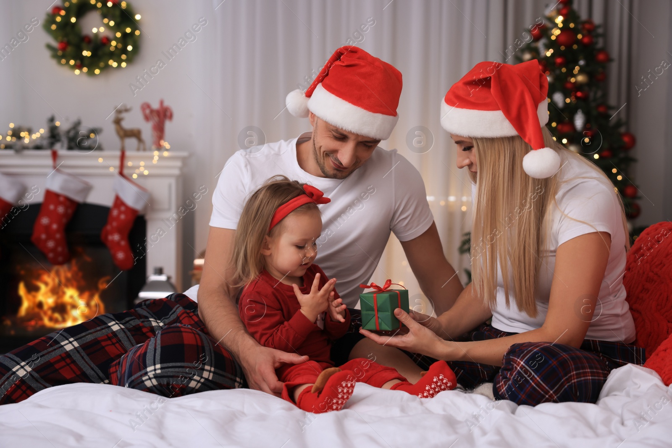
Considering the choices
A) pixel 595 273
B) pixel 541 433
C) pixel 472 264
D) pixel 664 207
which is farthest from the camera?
pixel 664 207

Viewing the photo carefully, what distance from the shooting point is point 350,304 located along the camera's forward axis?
1.84 metres

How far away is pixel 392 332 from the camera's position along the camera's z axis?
1399mm

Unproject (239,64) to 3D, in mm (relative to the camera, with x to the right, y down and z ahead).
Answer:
(-621, -1029, 3467)

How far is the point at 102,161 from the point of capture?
3172mm

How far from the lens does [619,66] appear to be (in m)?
3.70

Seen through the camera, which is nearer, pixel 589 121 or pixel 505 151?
pixel 505 151

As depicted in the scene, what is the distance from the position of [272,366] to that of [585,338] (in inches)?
31.0

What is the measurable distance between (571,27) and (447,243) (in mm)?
1499

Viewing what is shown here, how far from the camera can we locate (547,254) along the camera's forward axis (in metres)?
1.34

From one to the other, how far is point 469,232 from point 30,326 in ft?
9.38

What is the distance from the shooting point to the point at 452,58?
3.53 metres

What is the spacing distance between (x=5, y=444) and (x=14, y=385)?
51 cm

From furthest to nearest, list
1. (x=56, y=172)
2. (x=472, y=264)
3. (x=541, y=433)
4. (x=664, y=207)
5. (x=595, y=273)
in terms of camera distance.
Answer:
1. (x=664, y=207)
2. (x=56, y=172)
3. (x=472, y=264)
4. (x=595, y=273)
5. (x=541, y=433)

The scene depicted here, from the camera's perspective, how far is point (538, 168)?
1243mm

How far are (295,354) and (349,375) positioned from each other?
0.25 metres

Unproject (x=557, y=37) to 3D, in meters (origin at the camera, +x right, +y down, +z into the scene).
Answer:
(1.30, -1.10, 3.17)

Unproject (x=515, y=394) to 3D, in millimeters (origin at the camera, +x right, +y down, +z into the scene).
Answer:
(366, 347, 1094)

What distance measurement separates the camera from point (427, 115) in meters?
3.54

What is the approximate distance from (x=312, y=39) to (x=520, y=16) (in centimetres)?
145

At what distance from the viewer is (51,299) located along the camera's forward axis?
134 inches

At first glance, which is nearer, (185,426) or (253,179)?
(185,426)

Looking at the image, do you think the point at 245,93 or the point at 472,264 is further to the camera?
the point at 245,93
